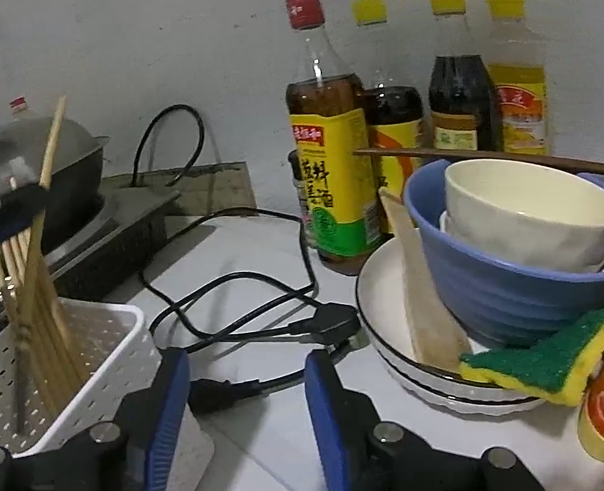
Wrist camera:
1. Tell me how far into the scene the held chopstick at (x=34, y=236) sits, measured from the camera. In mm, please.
185 mm
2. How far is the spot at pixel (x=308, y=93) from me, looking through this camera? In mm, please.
305 mm
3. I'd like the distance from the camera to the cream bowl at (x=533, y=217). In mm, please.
163 mm
